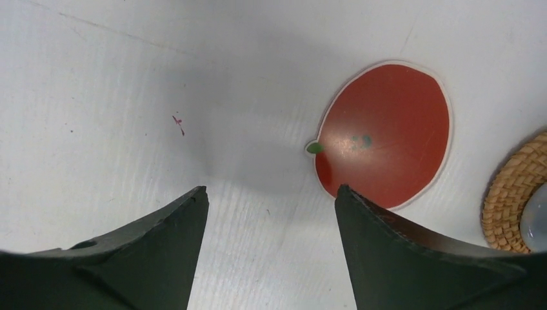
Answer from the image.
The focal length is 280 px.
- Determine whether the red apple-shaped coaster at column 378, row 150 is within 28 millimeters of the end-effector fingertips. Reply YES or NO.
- NO
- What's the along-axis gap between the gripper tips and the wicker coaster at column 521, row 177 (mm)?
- Roughly 13 millimeters
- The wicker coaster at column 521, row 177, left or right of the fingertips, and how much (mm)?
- 146 millimeters right
